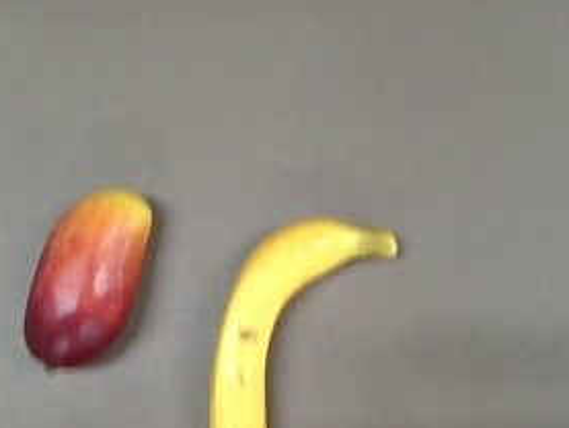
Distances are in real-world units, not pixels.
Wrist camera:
| distance the point at (62,262) to the point at (489,190) | 276 mm |
| the point at (485,180) ↔ the point at (311,254) distance | 127 mm |
| distance between the point at (401,301) and the point at (430,387) | 58 mm |
| range to the point at (430,387) | 512 mm |
| camera depth of the point at (374,165) | 535 mm |
| the point at (401,301) depth value | 521 mm |
| camera range to the point at (62,262) | 477 mm |
